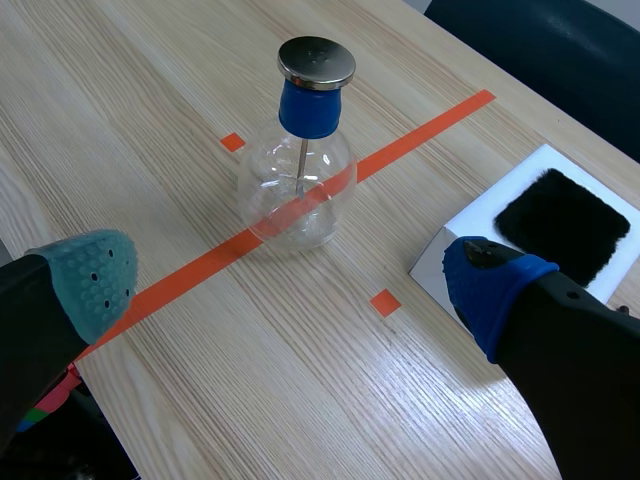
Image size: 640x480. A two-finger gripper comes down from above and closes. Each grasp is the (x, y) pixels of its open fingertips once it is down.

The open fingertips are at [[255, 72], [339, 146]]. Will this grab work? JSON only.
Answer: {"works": true}

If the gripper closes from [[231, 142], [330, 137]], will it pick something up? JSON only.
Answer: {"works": false, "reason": "slips"}

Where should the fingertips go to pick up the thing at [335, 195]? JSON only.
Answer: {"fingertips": [[250, 108], [371, 112]]}

